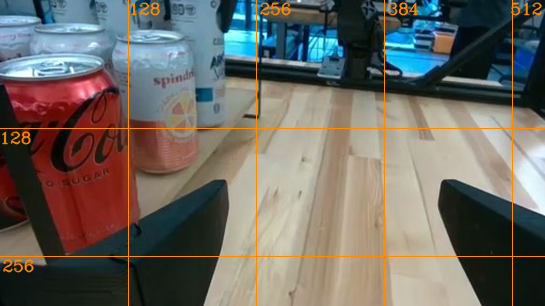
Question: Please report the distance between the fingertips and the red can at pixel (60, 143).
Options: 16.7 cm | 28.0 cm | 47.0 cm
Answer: 16.7 cm

